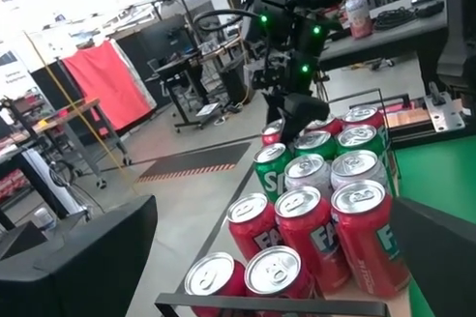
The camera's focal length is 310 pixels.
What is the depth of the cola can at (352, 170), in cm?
35.8
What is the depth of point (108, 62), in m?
5.149
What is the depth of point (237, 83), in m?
4.467
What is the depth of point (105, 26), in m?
5.144
